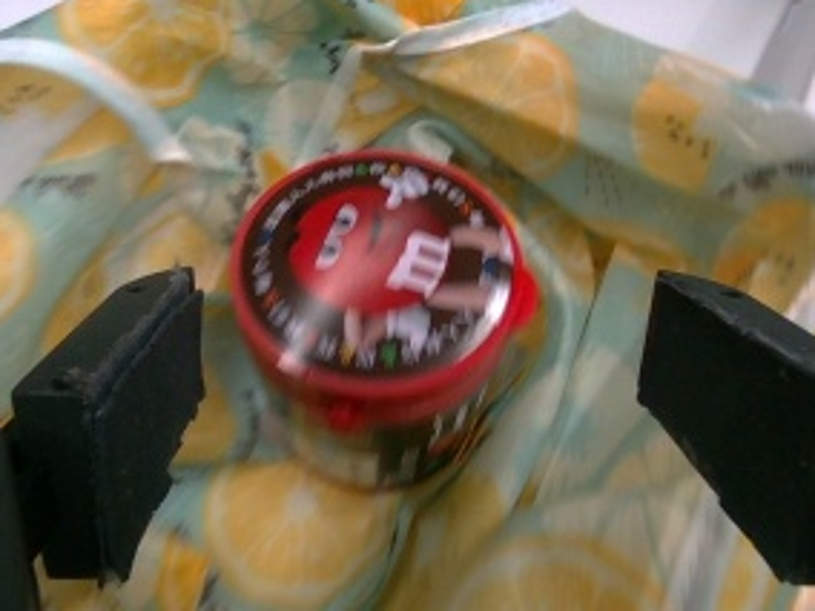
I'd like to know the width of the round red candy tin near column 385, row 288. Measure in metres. Approximately 0.061 metres.
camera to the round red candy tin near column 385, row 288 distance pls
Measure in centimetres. 13.0 centimetres from the camera.
